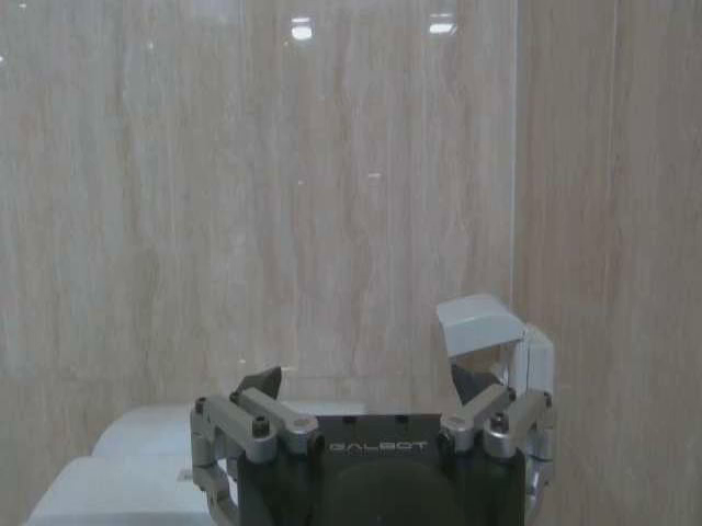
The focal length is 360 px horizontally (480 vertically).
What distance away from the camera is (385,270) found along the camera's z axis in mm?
651

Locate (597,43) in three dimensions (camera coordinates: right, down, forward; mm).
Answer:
(274, -192, 404)

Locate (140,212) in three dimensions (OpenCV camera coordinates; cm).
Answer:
(-39.7, -7.8, 65.8)

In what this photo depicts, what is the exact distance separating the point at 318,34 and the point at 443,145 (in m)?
0.259

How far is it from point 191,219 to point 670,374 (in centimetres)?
68.6

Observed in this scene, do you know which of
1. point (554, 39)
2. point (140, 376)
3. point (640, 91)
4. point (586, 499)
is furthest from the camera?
point (140, 376)

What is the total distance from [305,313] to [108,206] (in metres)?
0.397

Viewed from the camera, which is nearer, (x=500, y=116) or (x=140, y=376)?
(x=500, y=116)

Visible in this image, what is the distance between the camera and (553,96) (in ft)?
1.634

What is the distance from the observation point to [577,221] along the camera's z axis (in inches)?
17.53

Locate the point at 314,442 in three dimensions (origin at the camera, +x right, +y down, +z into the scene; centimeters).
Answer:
(-1.5, 4.8, 13.2)

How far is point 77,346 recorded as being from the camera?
690mm

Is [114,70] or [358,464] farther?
[114,70]

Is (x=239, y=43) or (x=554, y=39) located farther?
(x=239, y=43)

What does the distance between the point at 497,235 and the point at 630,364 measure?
302 mm

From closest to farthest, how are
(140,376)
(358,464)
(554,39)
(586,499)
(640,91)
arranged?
1. (358,464)
2. (640,91)
3. (586,499)
4. (554,39)
5. (140,376)

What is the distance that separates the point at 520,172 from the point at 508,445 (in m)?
0.547

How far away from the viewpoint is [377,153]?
2.070 ft

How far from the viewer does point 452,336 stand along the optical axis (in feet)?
1.700

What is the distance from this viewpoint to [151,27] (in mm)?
629

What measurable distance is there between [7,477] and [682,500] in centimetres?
108.0

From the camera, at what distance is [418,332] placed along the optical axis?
25.91 inches

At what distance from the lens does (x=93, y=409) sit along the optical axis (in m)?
0.699
